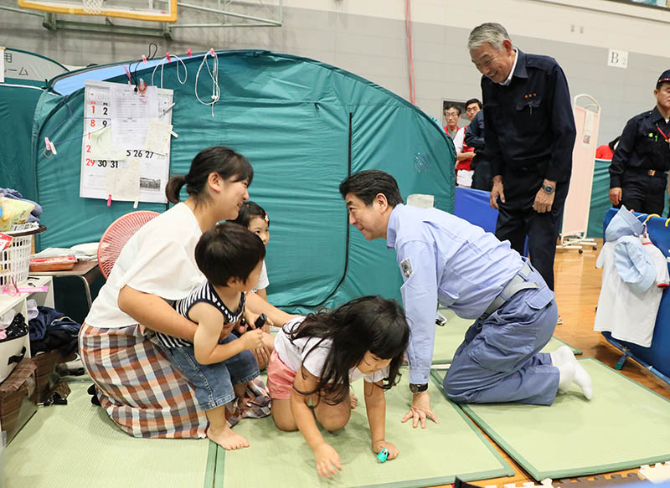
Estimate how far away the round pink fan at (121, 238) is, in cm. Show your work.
Opposite edges: (155, 211), (102, 275)
True size ≈ 36.5 cm
Size in pixels = sqrt((155 - 102)^2 + (275 - 211)^2) = 83 px
Focal length ≈ 490 px
Depth = focal length * true size / size in pixels = 490 * 36.5 / 83 = 215.5 cm
